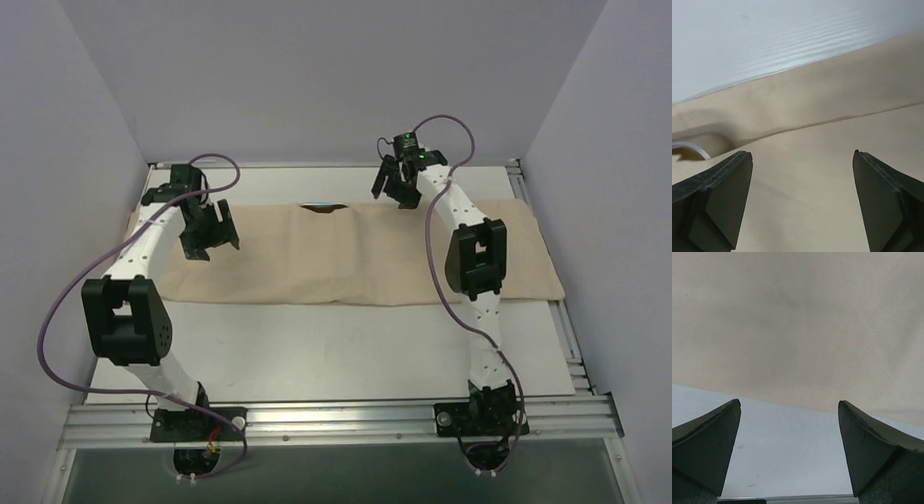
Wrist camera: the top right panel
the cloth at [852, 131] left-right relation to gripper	right
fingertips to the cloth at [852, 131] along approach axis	45 mm
